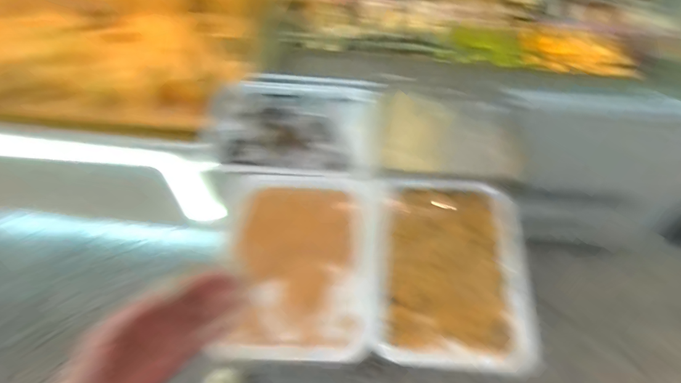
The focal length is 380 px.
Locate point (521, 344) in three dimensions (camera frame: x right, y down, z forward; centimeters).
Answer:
(33.4, 28.2, 68.7)

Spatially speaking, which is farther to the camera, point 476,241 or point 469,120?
point 469,120

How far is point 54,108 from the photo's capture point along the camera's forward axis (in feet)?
4.478

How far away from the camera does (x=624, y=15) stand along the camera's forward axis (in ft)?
5.129

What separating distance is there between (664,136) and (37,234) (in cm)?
255.8

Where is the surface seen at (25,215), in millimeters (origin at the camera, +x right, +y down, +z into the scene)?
(-1434, 109, 1788)

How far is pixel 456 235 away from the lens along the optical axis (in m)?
0.780

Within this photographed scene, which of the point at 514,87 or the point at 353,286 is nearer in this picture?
the point at 353,286

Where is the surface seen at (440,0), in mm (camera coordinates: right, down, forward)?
(385, -734, 1486)

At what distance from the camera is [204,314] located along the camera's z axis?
0.404 m

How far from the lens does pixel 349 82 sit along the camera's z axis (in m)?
1.072

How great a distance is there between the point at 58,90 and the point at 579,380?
205.7cm

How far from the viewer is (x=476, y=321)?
71.7 cm

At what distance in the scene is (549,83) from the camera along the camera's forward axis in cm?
121.0

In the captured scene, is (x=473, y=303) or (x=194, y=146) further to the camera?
(x=194, y=146)

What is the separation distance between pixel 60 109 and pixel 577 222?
1855 millimetres

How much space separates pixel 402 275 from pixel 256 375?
81.3cm

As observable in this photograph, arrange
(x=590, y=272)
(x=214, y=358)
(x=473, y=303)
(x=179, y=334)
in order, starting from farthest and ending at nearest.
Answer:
(x=590, y=272) > (x=473, y=303) > (x=214, y=358) > (x=179, y=334)

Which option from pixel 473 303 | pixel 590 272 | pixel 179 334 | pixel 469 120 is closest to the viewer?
pixel 179 334

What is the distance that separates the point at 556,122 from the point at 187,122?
1259mm

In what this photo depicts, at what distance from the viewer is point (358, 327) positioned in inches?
28.05

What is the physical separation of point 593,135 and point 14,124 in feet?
6.527

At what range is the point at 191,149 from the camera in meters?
1.189
